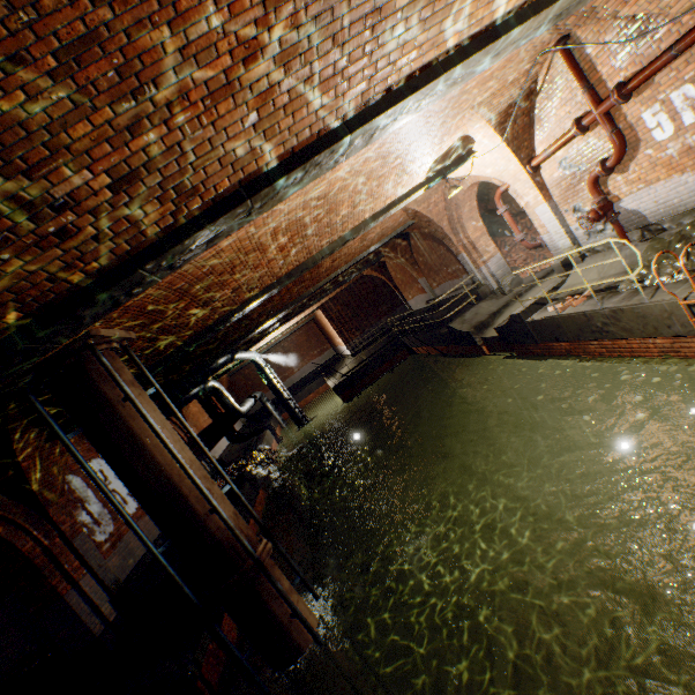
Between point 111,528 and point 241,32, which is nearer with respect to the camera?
point 241,32

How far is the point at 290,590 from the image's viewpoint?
6.14 m

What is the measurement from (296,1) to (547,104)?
8039 millimetres

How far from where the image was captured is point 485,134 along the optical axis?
863 centimetres

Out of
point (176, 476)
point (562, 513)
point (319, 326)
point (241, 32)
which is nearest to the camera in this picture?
point (241, 32)

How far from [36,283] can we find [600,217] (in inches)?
395

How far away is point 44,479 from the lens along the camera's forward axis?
805 cm

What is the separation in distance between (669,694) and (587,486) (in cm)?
469

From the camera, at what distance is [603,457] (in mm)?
10165

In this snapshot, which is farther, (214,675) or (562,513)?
(562,513)

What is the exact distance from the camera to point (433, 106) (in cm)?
589

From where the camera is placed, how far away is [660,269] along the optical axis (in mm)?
6708

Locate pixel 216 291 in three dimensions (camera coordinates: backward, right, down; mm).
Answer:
(-7374, -2596, -1101)

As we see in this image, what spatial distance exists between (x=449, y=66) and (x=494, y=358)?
988 cm

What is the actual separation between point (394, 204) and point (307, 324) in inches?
983

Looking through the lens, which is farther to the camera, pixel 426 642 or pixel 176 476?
pixel 426 642

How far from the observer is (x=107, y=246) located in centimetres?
329

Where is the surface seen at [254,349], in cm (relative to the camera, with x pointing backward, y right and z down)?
(-2296, -575, 14)

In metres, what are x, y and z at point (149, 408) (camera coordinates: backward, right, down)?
(-5.86, -3.13, 0.97)

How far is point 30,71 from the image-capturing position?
76.9 inches

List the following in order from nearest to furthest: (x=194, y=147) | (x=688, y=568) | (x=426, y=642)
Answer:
(x=194, y=147)
(x=688, y=568)
(x=426, y=642)

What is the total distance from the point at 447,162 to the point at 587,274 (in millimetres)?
4461

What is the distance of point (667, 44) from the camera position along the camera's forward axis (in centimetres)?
596
